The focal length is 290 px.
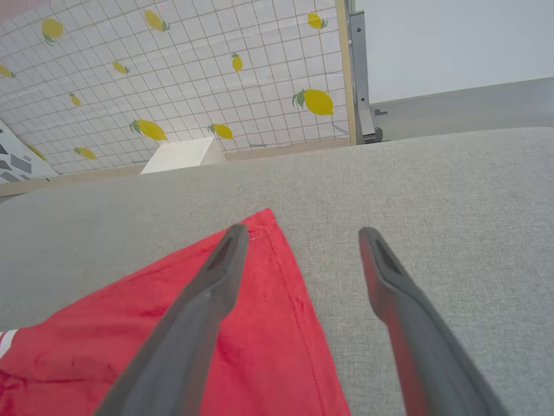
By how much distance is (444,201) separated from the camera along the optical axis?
287mm

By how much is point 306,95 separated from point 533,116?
0.796m

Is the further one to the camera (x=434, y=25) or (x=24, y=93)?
(x=24, y=93)

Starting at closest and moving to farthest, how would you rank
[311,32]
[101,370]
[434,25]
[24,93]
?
[101,370], [311,32], [434,25], [24,93]

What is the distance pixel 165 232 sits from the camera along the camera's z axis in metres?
0.367

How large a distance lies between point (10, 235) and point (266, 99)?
26.82 inches

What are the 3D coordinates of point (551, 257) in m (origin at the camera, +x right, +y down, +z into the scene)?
(0.228, 0.041, 0.218)

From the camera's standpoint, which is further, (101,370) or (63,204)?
(63,204)

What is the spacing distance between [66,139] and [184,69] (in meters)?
0.619

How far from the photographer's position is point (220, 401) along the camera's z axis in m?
0.212

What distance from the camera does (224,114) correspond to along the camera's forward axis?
0.934 m

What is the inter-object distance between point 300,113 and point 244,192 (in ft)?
1.908

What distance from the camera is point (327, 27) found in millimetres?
704

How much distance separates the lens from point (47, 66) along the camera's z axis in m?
0.897

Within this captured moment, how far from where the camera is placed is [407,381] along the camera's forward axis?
0.065 m

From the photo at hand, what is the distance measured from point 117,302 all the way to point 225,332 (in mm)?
135

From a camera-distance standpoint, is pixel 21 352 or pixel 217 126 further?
pixel 217 126

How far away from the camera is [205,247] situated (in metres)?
0.318

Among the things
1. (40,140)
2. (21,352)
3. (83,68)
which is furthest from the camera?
(40,140)

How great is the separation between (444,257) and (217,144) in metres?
0.889

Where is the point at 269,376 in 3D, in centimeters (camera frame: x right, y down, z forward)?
(-0.5, 12.5, 21.2)

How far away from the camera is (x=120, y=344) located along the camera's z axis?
268 millimetres

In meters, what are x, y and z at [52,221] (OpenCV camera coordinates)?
(-0.361, 0.021, 0.470)
